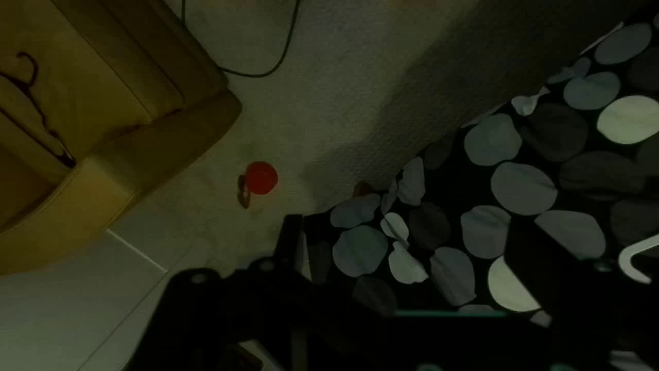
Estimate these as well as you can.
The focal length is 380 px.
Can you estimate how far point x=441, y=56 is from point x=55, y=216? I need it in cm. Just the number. 104
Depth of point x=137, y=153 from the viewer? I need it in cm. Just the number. 83
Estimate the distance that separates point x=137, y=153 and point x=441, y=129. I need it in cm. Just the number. 83
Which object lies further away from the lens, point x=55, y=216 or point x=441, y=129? point x=441, y=129
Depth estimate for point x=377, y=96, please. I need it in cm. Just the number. 115
